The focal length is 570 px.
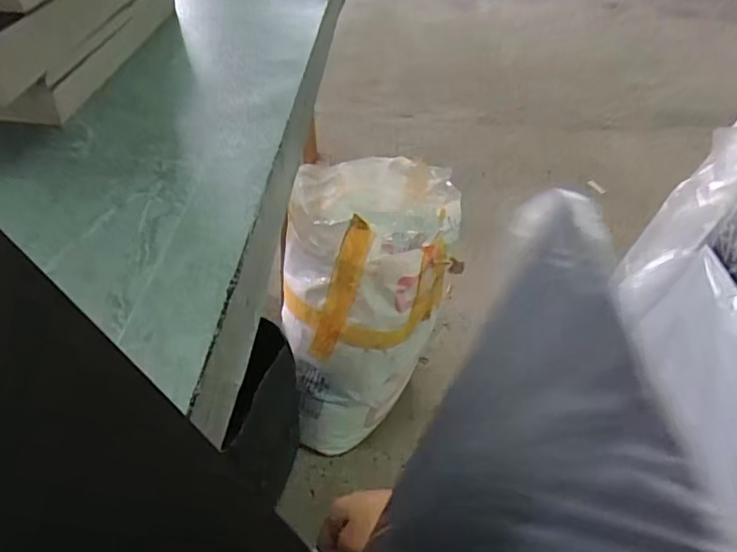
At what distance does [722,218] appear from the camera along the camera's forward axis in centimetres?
20.5

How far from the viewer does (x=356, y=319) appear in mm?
1053

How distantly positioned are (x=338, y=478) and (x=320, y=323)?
0.368 metres

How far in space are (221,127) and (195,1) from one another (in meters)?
0.446

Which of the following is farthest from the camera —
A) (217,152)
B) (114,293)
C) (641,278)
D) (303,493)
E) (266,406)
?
(303,493)

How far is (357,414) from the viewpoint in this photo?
1.187m

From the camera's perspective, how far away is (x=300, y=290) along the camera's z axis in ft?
3.682

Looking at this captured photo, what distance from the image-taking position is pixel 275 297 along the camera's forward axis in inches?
61.93

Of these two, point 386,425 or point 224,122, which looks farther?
point 386,425

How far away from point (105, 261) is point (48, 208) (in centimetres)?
9.4

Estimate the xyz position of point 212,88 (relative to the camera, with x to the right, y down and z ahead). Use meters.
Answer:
(-0.192, -0.230, 0.697)

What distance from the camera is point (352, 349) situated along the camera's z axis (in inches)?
43.40

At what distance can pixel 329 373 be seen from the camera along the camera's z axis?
1.137 meters

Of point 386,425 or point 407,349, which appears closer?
point 407,349

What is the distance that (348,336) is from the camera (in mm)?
1094

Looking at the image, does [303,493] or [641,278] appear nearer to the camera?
[641,278]

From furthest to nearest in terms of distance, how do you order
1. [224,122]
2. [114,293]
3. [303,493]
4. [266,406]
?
[303,493] > [266,406] > [224,122] > [114,293]

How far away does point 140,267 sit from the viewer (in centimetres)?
44.9

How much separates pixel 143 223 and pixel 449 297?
3.863ft

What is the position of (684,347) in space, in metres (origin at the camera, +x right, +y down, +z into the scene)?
(0.114, 0.026, 0.207)

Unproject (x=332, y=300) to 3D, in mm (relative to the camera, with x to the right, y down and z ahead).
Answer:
(-68, 46, 1060)

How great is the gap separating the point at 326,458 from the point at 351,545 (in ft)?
2.845

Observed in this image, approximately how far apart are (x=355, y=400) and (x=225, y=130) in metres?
0.693
